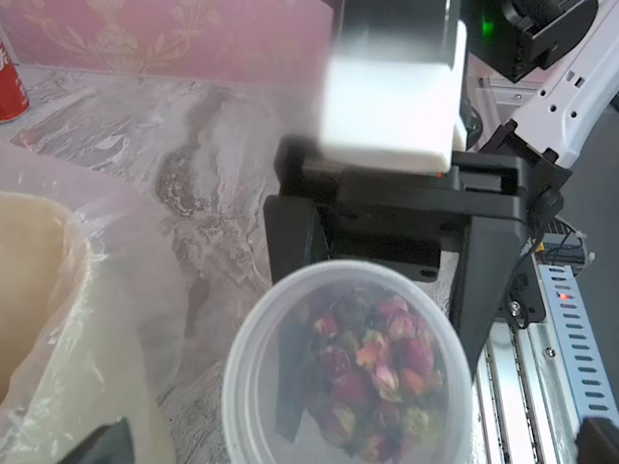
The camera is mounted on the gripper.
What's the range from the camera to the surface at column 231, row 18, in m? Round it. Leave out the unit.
0.71
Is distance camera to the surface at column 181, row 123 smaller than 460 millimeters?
No.
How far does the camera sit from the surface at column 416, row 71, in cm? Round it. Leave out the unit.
10
